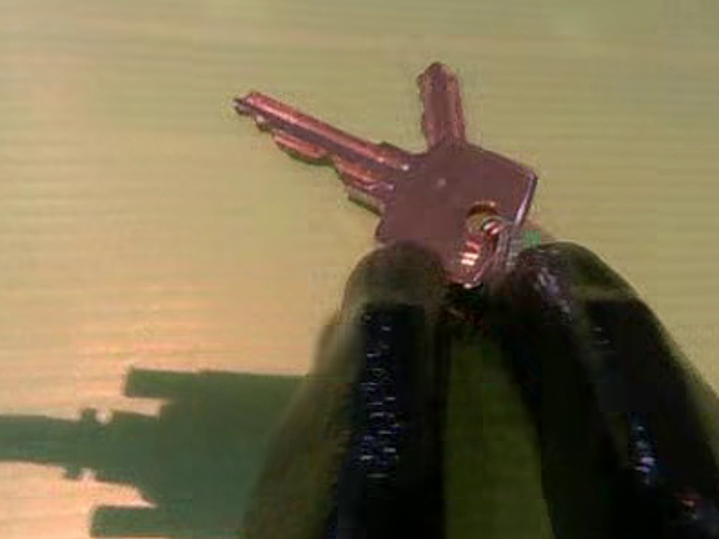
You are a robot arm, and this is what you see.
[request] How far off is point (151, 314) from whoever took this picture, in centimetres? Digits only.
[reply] 10.6
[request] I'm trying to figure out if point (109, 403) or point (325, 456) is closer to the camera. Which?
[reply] point (325, 456)
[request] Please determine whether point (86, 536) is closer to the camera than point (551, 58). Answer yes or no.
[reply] yes
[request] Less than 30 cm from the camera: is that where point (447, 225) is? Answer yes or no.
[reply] yes
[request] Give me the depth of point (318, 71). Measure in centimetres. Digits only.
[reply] 12.7
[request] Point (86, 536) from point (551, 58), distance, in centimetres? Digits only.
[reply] 10.7
